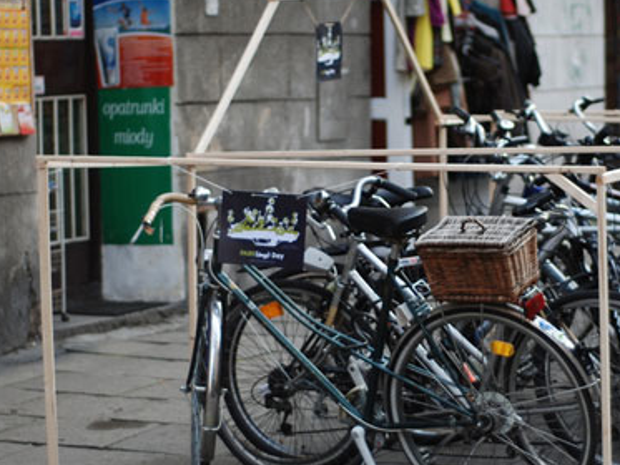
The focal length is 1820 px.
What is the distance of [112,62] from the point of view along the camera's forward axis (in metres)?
11.4

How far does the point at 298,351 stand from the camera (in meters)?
6.77

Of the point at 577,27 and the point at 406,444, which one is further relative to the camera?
the point at 577,27

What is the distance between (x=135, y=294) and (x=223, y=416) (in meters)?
4.18

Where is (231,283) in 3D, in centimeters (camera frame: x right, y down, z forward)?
(-29, 19, 683)

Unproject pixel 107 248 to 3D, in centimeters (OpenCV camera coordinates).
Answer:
(-127, 10, 1152)

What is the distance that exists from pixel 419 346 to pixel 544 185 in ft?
6.44

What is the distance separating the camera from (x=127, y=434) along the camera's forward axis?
813 centimetres

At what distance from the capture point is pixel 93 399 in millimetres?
8948

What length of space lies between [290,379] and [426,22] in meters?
6.85

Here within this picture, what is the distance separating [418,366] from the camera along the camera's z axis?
6379 millimetres

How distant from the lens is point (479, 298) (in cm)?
619

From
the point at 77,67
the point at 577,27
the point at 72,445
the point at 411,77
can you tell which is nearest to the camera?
the point at 72,445

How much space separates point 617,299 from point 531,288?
31 cm

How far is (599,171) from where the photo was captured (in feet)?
18.9

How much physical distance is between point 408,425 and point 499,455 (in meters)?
0.34

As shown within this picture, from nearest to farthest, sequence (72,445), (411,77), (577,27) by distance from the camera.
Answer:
(72,445)
(411,77)
(577,27)

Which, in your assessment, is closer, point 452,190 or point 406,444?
point 406,444

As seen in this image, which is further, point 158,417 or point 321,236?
point 158,417

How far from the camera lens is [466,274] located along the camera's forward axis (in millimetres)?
6188

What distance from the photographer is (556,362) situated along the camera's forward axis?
6.19 m

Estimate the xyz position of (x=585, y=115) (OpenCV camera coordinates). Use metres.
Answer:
(1.38, -0.59, 9.08)

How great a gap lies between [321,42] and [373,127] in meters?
4.86
